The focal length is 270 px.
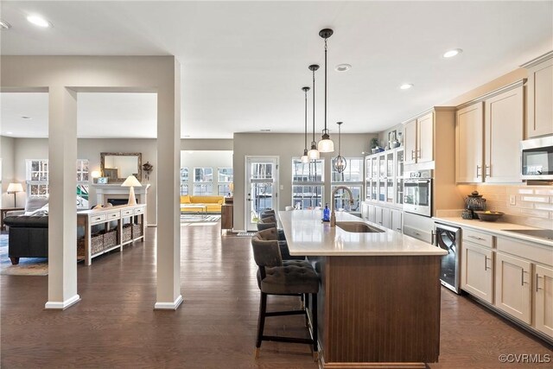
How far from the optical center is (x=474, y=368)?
77.2 inches

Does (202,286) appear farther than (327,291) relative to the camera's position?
Yes

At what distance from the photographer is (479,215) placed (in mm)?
3244

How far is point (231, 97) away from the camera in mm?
4141

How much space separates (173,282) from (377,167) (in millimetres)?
4943

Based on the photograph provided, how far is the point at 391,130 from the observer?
20.4 ft

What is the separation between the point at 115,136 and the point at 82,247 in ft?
14.2

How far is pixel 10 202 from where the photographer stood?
25.9ft

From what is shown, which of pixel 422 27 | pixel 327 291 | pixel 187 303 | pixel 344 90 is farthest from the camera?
pixel 344 90

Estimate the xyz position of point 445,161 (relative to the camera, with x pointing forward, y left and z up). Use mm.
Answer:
(3629, -2261, 312)

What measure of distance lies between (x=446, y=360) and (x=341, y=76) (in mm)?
2983

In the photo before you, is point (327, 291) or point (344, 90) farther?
point (344, 90)

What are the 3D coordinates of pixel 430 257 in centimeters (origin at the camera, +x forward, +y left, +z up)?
(188, -107, -50)

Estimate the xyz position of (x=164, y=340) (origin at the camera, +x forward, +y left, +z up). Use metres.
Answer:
(2.28, 0.94, -1.31)

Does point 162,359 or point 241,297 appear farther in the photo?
point 241,297

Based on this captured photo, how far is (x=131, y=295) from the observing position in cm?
315

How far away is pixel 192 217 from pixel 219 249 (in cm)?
528

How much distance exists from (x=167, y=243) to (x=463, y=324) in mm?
2984

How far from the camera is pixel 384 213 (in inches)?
210

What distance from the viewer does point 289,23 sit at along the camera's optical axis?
2.22m

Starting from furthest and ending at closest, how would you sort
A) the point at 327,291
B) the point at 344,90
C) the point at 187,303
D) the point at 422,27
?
the point at 344,90 → the point at 187,303 → the point at 422,27 → the point at 327,291

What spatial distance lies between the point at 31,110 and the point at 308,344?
6173mm

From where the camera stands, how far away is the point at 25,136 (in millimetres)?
7719
